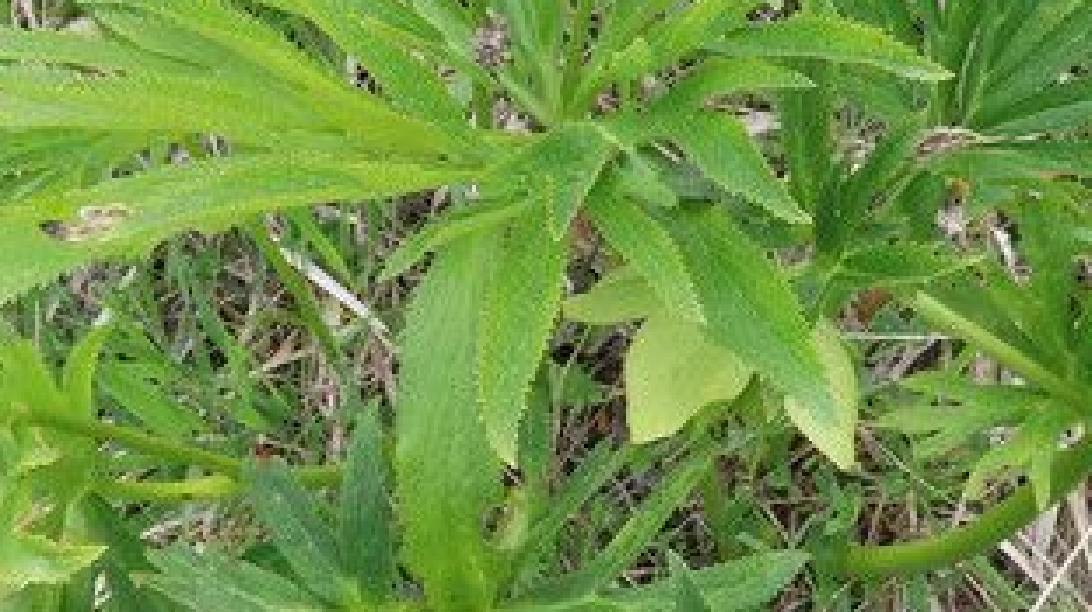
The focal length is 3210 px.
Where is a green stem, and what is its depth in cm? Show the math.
Location: (187, 459)
Endpoints: (33, 421), (337, 480)
Size in pixels = √((337 - 33)² + (480 - 421)²) = 310 px
Physical size ≈ 5.6 cm
Distance = focal length · physical size / size in pixels = 3210 · 5.6 / 310 = 58.0 cm
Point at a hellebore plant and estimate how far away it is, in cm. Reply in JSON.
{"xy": [603, 232], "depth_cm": 54.9}
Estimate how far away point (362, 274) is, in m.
0.717
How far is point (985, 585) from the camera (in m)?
0.672
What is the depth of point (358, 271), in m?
0.720
